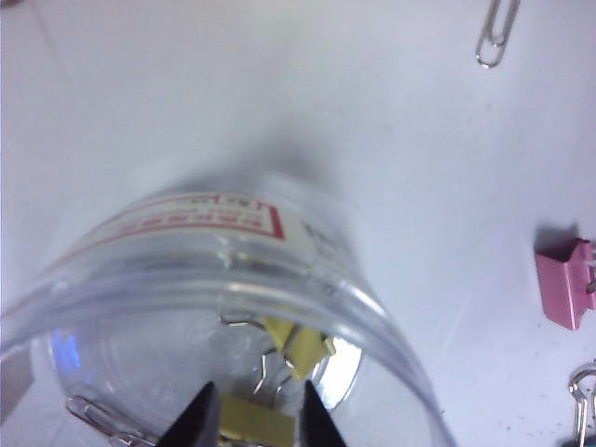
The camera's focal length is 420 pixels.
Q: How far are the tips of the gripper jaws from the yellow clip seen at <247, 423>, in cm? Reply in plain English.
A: The gap from the gripper tips to the yellow clip seen at <247, 423> is around 4.6 cm.
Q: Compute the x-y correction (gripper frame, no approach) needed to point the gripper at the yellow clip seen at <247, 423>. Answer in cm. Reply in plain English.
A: Aligning the claw with the yellow clip seen at <247, 423> in the gripper's own frame takes 0.9 cm to the left and 4.2 cm down.
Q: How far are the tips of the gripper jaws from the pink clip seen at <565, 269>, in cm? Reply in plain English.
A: The gap from the gripper tips to the pink clip seen at <565, 269> is around 10.0 cm.
